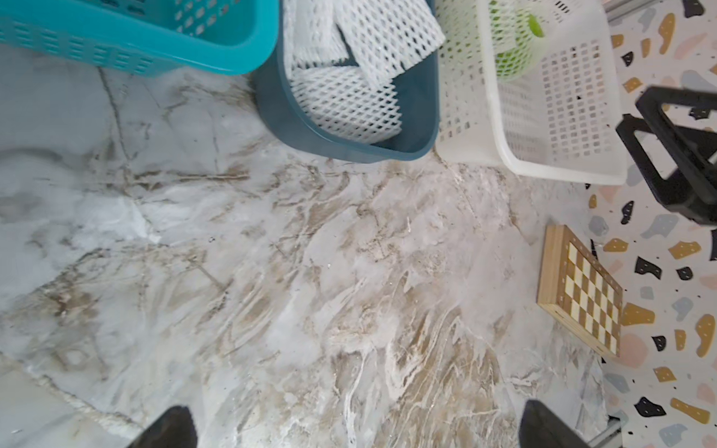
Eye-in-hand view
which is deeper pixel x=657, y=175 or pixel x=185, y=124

pixel x=657, y=175

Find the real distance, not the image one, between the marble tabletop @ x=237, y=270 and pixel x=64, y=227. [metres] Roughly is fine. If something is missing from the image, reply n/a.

0.11

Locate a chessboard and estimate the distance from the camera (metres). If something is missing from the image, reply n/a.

x=580, y=292, 0.56 metres

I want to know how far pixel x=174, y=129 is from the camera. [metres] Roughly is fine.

0.26

